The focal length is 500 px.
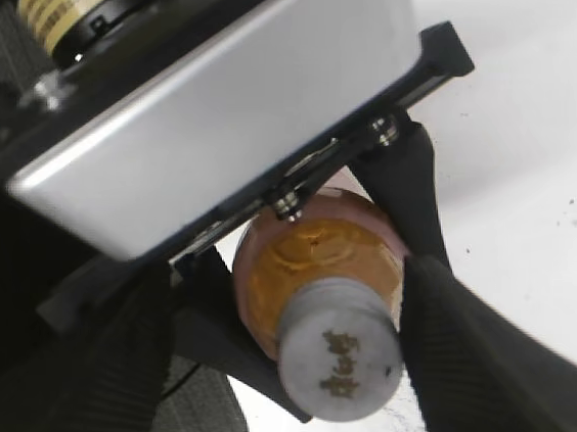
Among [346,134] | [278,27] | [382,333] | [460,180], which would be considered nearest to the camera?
[278,27]

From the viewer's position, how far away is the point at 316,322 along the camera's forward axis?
114mm

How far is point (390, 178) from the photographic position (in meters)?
0.157

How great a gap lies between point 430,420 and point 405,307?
24mm

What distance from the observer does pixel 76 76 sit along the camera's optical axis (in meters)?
0.083

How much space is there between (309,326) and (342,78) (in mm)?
59

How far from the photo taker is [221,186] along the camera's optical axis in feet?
0.270

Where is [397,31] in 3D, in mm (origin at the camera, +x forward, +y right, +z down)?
(78, 17, -29)

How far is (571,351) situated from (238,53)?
35.2cm

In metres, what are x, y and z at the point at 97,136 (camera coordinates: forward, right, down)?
(0.074, -0.028, -0.012)

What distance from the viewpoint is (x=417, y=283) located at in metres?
0.107

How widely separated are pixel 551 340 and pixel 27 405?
1.146 ft

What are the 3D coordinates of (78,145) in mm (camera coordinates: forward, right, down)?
(74, -31, -10)

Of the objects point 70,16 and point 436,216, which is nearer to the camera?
point 70,16

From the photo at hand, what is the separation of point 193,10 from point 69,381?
58mm

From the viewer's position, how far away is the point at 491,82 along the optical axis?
310 mm

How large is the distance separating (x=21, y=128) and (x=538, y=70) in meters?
0.312

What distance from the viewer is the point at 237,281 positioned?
0.163 metres

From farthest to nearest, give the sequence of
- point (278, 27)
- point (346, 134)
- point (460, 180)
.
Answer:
point (460, 180) > point (346, 134) > point (278, 27)

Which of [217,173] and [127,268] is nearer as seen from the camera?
[217,173]

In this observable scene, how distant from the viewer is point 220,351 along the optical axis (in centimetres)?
16.5

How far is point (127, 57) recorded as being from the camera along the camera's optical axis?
0.250 ft

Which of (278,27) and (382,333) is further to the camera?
(382,333)
